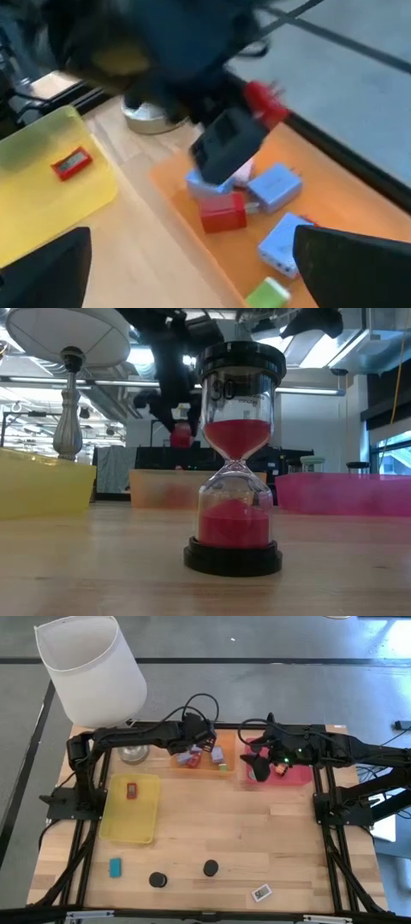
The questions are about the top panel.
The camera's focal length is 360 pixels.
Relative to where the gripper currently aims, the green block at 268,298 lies 99 millimetres right and 189 millimetres down.
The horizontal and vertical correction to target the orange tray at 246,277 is 88 millimetres right and 197 millimetres down.
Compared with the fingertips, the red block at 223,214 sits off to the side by 63 millimetres right.
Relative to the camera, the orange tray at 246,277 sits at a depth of 419 millimetres.
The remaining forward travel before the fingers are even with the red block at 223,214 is 296 millimetres.
